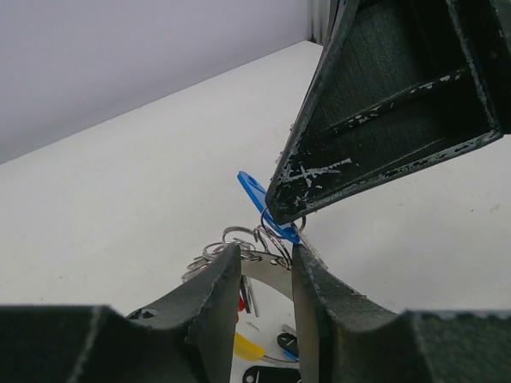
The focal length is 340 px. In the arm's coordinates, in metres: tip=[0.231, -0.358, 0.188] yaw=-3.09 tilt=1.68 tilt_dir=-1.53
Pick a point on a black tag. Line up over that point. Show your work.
Black tag: pixel (265, 381)
Spot straight below the gripper: (280, 381)
Error right in the picture ~ -0.012 m
Error up in the picture ~ 0.001 m
Picture right, in the arm's axes = (cos(yaw), sin(yaw)) = (cos(-3.09), sin(-3.09)) = (-0.999, -0.052)
Picture up, in the arm's axes = (-sin(yaw), cos(yaw)) = (0.052, -0.999)
Move = error right * picture right + error up * picture up = -0.012 * (-0.999, -0.052) + 0.001 * (0.052, -0.999) = (0.012, 0.000) m
Goal = tip + move = (0.231, -0.358) + (0.012, 0.000) = (0.243, -0.358) m
Length of the move = sqrt(0.012**2 + 0.000**2) = 0.012 m
Lined up to begin with (within 0.02 m)? 0.012 < 0.02, so yes
